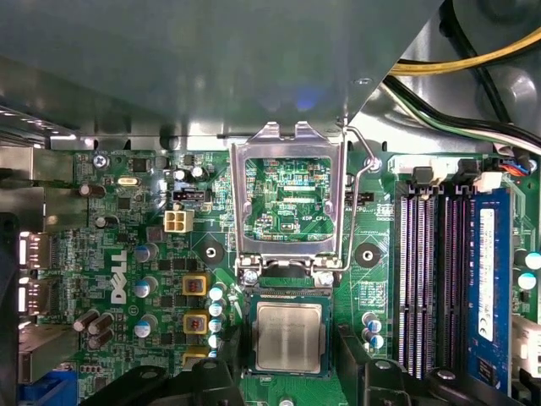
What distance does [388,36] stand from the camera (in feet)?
0.23

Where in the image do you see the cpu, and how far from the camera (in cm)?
(289, 337), 15.5 cm

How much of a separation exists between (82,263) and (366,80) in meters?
0.16

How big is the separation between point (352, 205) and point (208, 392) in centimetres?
10.1

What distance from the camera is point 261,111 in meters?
0.13

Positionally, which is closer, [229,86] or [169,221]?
[229,86]

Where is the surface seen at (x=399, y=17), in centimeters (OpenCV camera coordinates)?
(2.4, -3.6, 6.2)

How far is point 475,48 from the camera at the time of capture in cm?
16.8

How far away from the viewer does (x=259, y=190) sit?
0.537 ft

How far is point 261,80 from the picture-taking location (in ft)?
0.32

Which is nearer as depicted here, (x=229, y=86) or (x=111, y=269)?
(x=229, y=86)

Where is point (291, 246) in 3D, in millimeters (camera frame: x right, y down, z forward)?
(10, 19, 160)

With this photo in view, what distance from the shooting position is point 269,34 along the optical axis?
0.07 meters

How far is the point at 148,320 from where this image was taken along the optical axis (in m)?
0.16

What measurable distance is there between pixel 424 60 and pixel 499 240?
0.10 metres

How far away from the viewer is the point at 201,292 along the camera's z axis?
15.7 centimetres

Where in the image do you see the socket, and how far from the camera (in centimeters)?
[279,293], 15.9 centimeters

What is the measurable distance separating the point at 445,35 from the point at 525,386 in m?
0.17

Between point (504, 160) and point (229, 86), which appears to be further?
point (504, 160)
